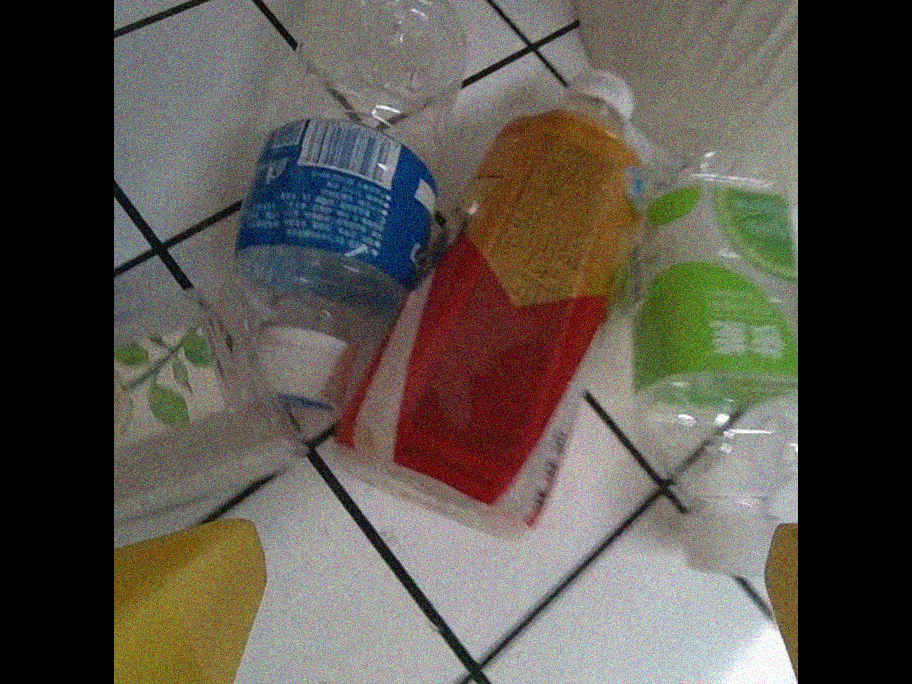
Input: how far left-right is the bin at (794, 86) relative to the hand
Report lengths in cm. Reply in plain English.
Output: The left/right gap between the gripper fingers and the bin at (794, 86) measures 11.0 cm right.
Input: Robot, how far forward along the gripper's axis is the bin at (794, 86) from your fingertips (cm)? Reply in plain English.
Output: Measured along the approach axis, the fingertips are short of the bin at (794, 86) by 17.4 cm.
